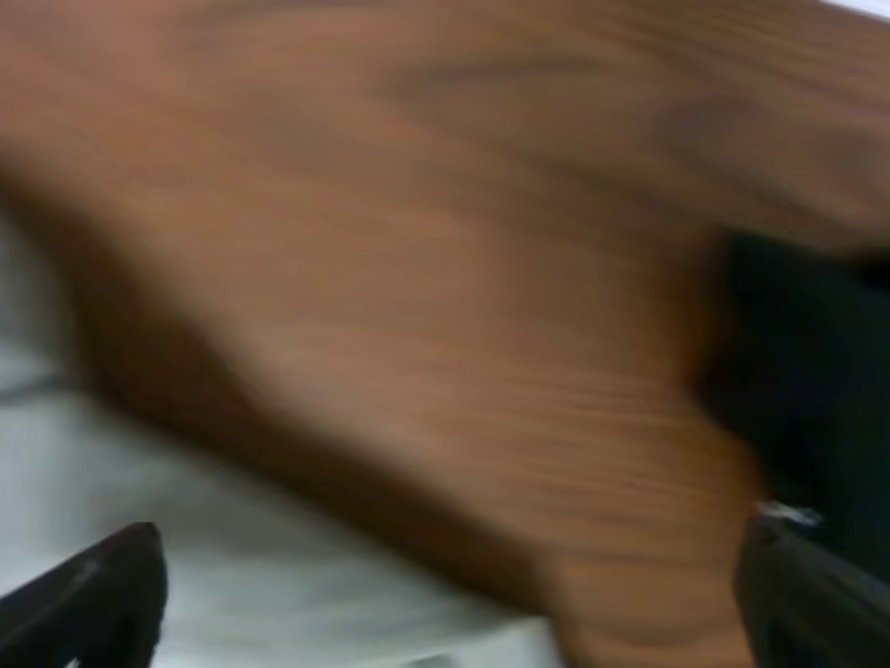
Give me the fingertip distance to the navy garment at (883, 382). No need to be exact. ~12 in
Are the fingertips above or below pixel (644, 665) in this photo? above
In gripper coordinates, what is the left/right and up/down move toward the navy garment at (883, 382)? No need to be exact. right: 9 in, then down: 3 in
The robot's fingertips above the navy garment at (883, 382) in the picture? no
